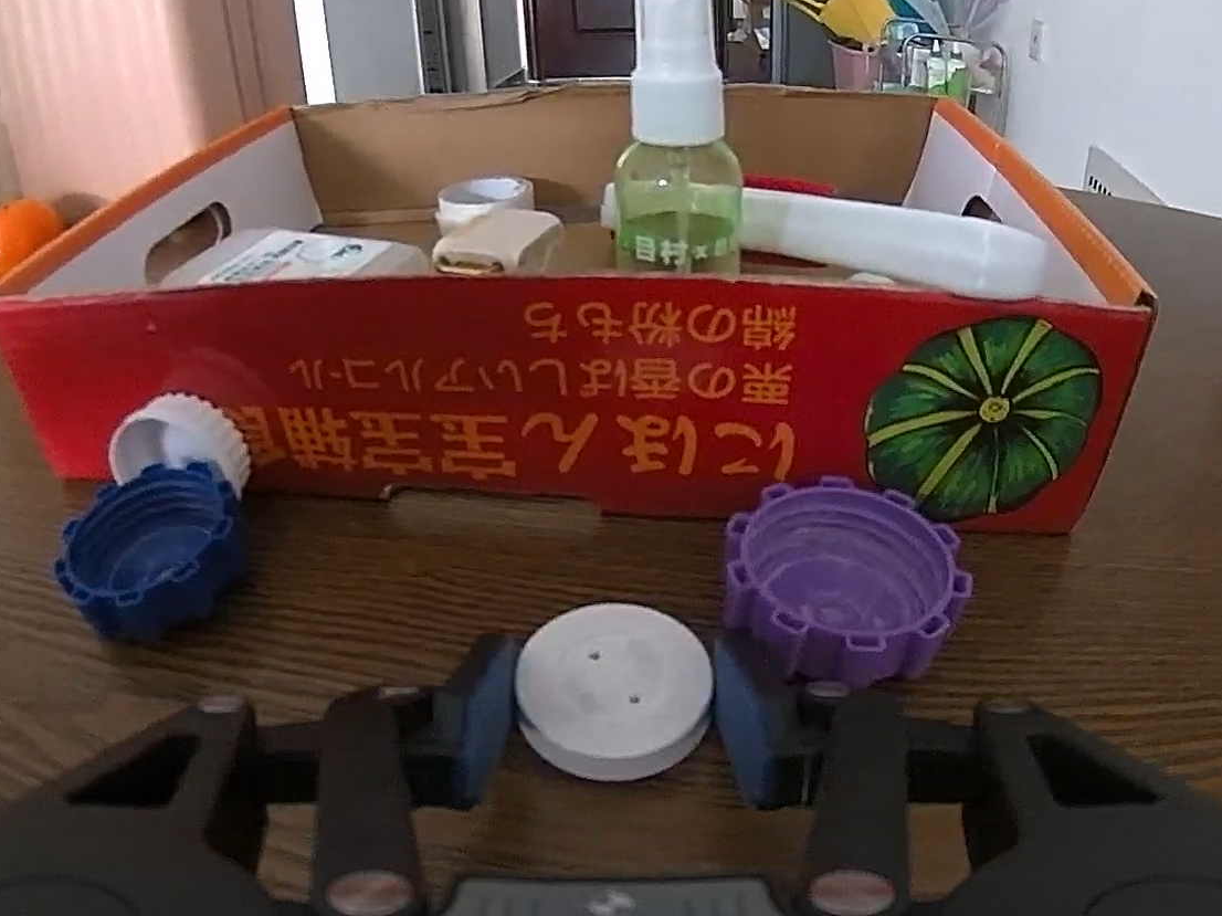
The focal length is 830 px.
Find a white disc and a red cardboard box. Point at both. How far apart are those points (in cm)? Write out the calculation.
White disc: pixel (613, 692), depth ≈ 14.2 cm
Red cardboard box: pixel (499, 422), depth ≈ 20.2 cm
Offset across the image ≈ 5.8 cm
Depth offset = 20.2 - 14.2 = 6.0 cm
Straight-line distance = sqrt(offset across the image^2 + depth offset^2) = sqrt(5.8^2 + 6.0^2) = 8.3 cm
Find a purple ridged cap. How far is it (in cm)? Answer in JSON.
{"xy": [844, 587], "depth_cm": 16.8}
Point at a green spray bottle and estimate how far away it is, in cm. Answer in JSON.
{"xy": [676, 179], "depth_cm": 19.0}
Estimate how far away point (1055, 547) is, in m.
0.202
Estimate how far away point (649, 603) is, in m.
0.195
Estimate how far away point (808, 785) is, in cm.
9.3
